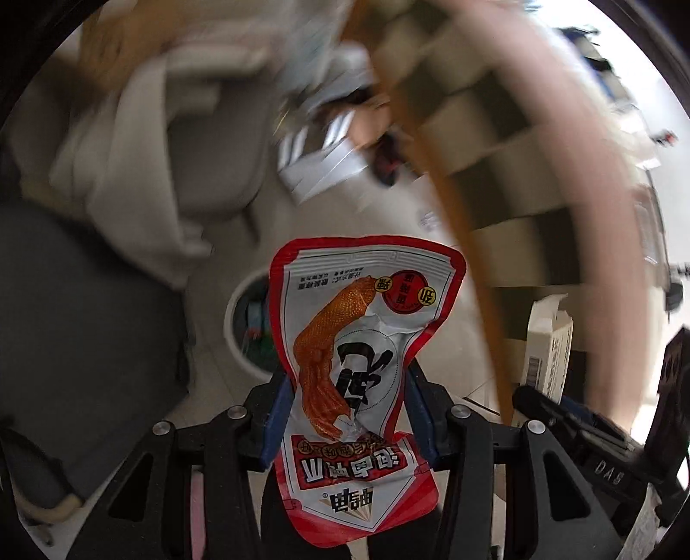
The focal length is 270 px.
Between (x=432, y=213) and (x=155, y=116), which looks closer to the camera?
(x=155, y=116)

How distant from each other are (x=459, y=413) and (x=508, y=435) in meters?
0.02

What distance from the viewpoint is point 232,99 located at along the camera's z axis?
0.35 metres

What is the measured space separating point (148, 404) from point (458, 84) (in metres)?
0.70

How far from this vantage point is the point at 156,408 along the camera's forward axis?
40.3 centimetres

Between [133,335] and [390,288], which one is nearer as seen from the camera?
[390,288]

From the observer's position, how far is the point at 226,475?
0.05 meters

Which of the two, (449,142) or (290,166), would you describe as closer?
(449,142)

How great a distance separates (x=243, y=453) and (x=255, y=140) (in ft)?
1.39

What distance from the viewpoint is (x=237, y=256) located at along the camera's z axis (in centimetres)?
74.1

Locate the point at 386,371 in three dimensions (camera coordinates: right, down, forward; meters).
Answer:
(0.019, 0.040, 0.119)

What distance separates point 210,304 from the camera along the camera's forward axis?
0.71m

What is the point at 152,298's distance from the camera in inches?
19.82

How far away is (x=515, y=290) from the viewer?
0.24 m

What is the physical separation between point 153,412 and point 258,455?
527mm

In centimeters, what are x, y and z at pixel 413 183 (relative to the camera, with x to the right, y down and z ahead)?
(25.2, -38.4, 90.5)

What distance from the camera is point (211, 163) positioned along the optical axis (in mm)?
341

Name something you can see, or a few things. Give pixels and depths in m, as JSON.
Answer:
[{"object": "white-rimmed bin", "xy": [235, 328], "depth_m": 0.516}, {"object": "snack wrapper", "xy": [354, 371], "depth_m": 0.119}]
